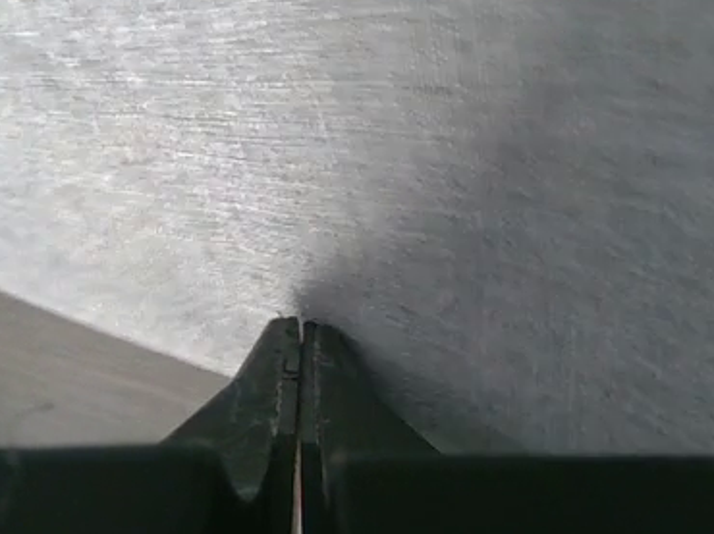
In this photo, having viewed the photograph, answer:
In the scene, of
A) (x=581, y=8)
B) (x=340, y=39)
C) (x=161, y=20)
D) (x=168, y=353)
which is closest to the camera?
(x=581, y=8)

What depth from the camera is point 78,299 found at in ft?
0.743

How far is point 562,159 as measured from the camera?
0.098m

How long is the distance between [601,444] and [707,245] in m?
0.040

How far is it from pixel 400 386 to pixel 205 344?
61mm

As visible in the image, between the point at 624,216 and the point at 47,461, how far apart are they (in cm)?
8.0

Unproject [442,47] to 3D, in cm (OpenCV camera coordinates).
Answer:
(1.1, -2.9, 10.0)

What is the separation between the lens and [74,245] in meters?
0.208

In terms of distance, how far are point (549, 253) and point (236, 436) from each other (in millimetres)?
50

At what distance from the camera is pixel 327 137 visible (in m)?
0.122

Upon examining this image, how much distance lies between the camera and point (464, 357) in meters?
0.129

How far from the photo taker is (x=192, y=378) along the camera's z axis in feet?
0.662

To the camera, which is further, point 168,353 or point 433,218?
point 168,353

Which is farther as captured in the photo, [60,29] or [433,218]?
[60,29]

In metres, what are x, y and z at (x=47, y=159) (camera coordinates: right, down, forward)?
(-0.081, -0.028, 0.192)

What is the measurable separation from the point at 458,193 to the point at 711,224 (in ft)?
0.115

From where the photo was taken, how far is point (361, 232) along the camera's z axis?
0.130 m

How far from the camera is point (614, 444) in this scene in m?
0.116

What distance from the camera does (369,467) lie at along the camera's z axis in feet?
0.120

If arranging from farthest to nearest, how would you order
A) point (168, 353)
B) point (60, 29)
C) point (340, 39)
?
1. point (168, 353)
2. point (60, 29)
3. point (340, 39)

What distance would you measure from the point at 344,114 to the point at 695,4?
0.054m

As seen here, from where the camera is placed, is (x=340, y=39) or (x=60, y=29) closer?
(x=340, y=39)

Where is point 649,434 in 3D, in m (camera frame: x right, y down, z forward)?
(0.042, 0.024, 0.111)
